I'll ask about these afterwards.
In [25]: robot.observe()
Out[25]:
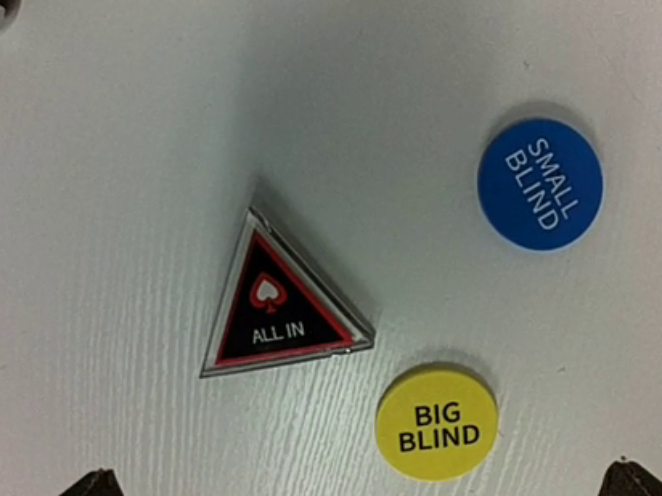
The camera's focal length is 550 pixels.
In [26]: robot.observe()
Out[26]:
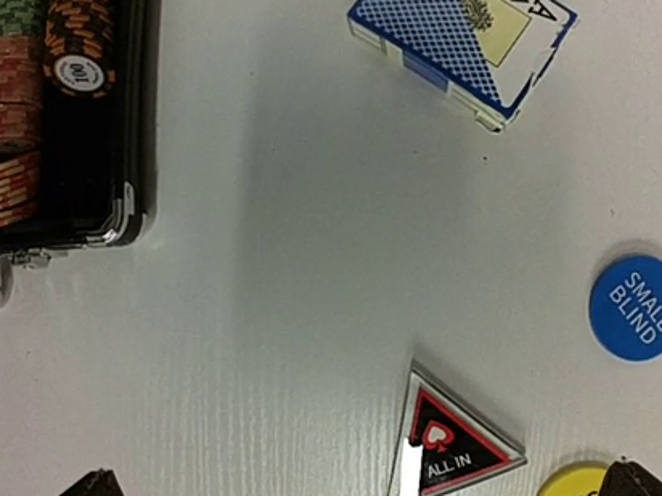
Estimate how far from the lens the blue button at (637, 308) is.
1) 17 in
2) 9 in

2

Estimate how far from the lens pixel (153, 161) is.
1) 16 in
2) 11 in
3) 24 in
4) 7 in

2

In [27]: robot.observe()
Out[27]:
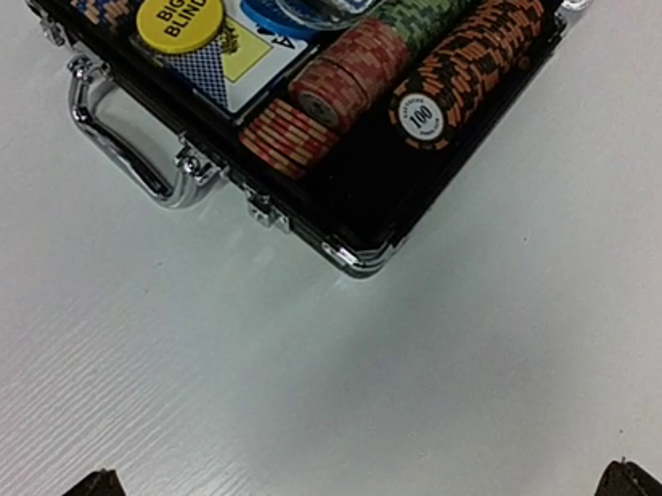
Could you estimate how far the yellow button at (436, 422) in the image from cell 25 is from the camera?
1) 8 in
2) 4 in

1

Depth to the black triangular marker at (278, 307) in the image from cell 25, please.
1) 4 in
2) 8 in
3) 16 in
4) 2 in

2

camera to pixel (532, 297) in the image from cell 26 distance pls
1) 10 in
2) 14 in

1

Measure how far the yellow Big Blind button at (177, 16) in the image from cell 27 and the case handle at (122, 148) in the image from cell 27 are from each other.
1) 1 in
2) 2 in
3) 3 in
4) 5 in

3

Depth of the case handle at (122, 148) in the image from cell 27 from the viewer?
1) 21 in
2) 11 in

2

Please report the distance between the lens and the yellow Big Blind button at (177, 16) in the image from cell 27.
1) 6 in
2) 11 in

2

